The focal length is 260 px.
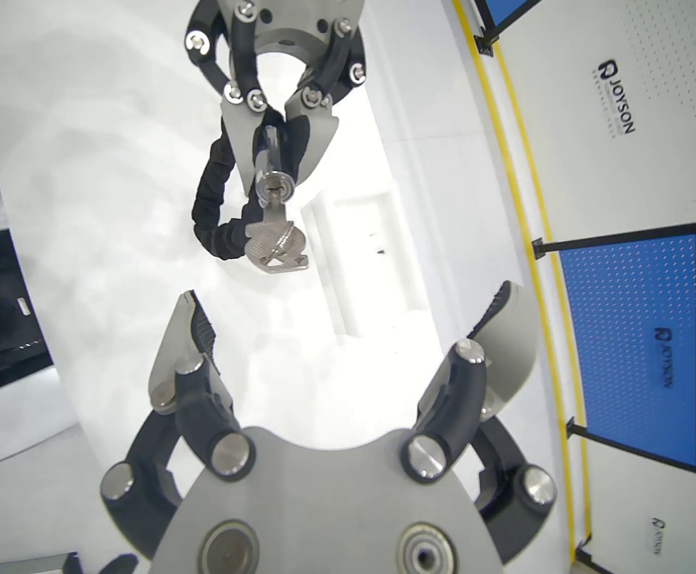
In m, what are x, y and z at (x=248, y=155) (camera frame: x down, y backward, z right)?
(-0.067, -0.142, -0.051)

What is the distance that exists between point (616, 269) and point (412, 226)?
139.2cm

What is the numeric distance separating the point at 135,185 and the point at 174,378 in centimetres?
39.0

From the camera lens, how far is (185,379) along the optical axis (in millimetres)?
79

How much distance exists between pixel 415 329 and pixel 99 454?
21.26 inches

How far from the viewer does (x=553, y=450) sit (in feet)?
6.235

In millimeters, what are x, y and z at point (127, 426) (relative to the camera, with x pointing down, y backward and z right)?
(200, -332, -287)

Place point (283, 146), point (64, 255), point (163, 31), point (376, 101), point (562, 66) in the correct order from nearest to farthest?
point (283, 146) < point (64, 255) < point (163, 31) < point (376, 101) < point (562, 66)

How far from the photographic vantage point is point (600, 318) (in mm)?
1654

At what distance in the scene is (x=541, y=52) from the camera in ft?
4.869

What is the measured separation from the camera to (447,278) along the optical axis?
4.714 ft

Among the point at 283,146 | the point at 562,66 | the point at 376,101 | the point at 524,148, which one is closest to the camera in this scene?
the point at 283,146

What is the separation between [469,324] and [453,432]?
1.638 metres

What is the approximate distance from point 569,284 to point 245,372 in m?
2.251

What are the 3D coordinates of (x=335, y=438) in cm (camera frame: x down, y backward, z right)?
(28.8, -45.8, -1.0)

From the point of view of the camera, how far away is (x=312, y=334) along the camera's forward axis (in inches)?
17.85

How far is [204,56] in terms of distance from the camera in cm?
11.4

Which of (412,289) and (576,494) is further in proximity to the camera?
(576,494)

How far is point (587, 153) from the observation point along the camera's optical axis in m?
1.484

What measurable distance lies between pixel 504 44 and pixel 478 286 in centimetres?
170.3

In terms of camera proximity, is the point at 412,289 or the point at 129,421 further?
the point at 412,289

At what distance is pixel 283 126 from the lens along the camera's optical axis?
0.149 metres

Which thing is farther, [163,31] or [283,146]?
[163,31]
